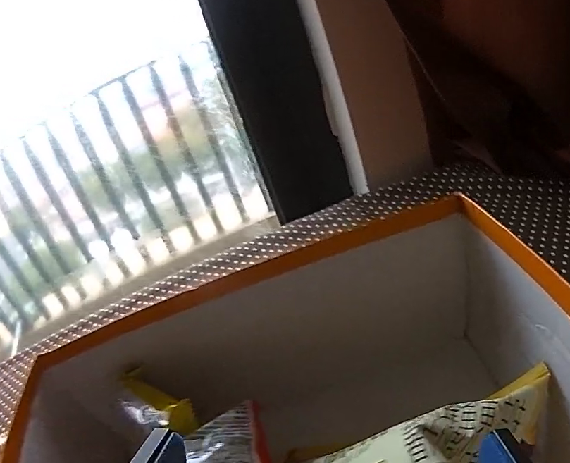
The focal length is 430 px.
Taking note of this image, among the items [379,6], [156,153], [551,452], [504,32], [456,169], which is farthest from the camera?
[156,153]

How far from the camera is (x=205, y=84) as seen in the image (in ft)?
2.063

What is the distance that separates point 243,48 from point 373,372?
0.458 m

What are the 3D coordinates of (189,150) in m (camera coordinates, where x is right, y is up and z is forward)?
(-0.149, 0.131, 0.673)

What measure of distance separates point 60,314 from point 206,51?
521mm

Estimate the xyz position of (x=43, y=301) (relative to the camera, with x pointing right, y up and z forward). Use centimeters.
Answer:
(-44.9, -10.4, 71.7)

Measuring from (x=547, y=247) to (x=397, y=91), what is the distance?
0.268 metres

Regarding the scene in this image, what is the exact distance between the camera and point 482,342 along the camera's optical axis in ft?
0.824

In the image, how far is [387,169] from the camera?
0.562 m

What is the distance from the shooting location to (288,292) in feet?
0.829

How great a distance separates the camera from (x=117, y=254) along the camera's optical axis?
721mm

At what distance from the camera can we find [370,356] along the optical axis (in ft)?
0.919

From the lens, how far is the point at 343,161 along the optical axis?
62.2cm

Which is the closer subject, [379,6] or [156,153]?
[379,6]

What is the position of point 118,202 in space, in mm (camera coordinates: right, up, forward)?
(-271, 56, 682)

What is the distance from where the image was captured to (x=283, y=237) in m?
0.527

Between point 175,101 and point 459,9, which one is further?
point 175,101

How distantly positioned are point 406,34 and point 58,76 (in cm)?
48.4

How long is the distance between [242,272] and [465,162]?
0.417 metres

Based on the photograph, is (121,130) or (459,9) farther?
(121,130)

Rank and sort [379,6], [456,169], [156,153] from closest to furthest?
[379,6]
[456,169]
[156,153]

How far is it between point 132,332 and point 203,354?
0.047 meters

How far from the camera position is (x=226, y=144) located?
680mm
